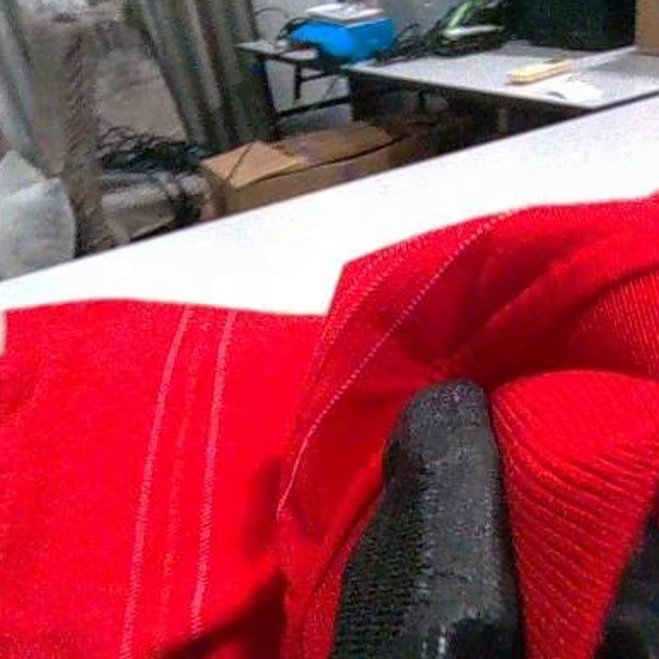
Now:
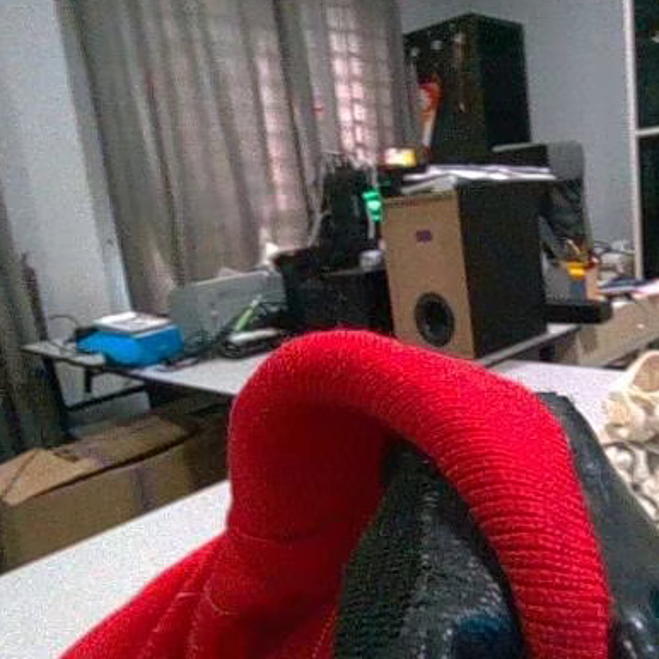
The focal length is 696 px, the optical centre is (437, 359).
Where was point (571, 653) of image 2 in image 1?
on the gripper
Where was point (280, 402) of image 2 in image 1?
on the gripper
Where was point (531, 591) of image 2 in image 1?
on the gripper
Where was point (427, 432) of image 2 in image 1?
on the gripper
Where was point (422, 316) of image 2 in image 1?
out of view
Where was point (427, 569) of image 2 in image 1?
on the gripper
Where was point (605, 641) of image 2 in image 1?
on the gripper
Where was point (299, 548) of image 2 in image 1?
on the gripper
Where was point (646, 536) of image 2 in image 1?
on the gripper
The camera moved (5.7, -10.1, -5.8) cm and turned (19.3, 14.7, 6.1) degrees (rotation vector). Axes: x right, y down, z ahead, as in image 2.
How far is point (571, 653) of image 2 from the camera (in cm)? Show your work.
In image 1: it moves with the camera, so can't triangulate
Depth by eye ≈ 5.5 cm
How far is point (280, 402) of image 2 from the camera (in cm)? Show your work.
In image 1: it moves with the camera, so can't triangulate
Depth by eye ≈ 8.1 cm
